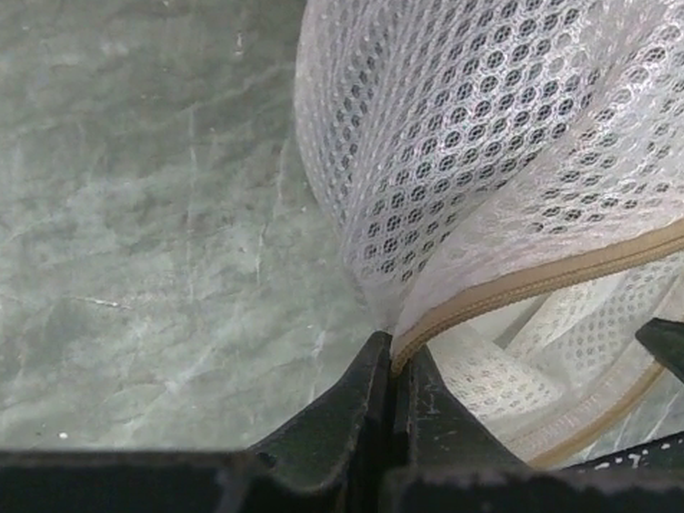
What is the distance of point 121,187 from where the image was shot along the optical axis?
208 mm

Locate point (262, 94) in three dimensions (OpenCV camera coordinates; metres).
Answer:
(-0.025, -0.053, 0.209)

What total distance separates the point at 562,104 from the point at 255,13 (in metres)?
0.124

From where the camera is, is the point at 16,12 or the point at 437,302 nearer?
the point at 437,302

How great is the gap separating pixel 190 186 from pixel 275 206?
0.094 feet

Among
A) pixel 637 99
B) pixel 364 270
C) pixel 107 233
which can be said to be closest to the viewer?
pixel 637 99

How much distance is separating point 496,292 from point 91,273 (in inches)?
5.88

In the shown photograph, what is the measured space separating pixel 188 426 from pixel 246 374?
0.028m

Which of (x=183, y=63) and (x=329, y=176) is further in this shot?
(x=183, y=63)

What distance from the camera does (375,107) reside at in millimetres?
128

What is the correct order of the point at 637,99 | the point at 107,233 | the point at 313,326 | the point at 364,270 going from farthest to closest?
the point at 313,326 → the point at 107,233 → the point at 364,270 → the point at 637,99

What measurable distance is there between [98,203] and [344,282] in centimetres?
8.7

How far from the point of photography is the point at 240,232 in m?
0.222

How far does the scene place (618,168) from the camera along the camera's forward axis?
10.4 cm

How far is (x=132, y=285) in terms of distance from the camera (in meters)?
0.218

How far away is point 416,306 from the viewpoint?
0.120 metres

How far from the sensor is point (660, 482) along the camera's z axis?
0.103ft

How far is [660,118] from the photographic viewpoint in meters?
0.101

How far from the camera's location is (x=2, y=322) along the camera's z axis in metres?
0.211

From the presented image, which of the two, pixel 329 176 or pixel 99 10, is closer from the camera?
pixel 329 176

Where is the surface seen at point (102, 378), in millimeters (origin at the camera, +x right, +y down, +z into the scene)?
(-82, 42, 225)

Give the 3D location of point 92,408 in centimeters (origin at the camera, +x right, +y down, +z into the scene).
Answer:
(-8.6, 5.3, 22.8)

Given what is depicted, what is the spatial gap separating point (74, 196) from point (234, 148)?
0.167 feet
